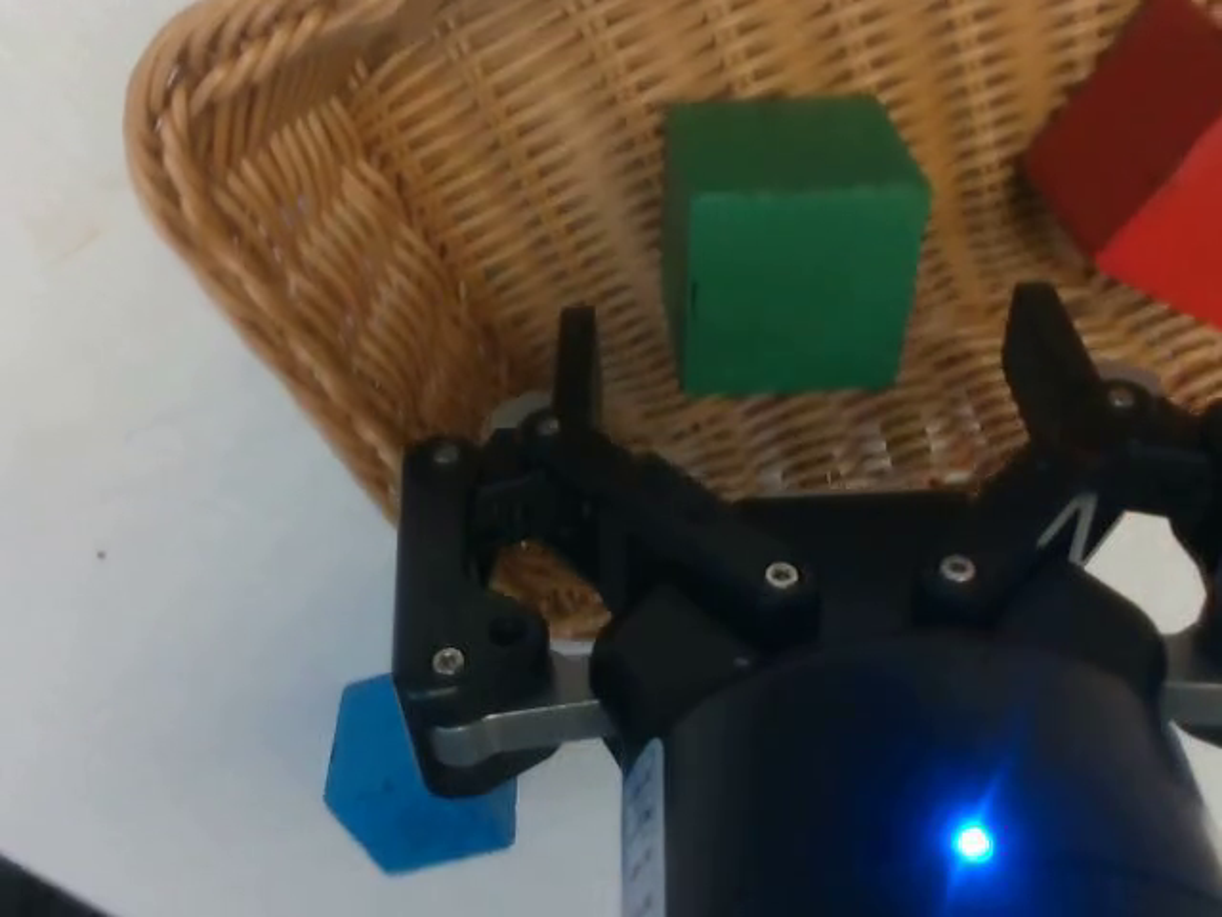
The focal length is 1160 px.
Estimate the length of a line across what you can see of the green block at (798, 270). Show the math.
Physical size: about 6.5 cm
Edge pixels: (791, 100), (803, 390)
Apparent size = sqrt((803 - 791)^2 + (390 - 100)^2) = 290 px
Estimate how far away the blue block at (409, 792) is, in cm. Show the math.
Physical size: about 6.5 cm
Edge pixels: (337, 732), (482, 853)
Apparent size = sqrt((482 - 337)^2 + (853 - 732)^2) = 189 px
Distance from the camera = focal length * physical size / apparent size = 1160 * 6.5 / 189 = 39.9 cm
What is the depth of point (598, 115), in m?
0.271
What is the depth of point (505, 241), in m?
0.291
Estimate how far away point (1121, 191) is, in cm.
24.5
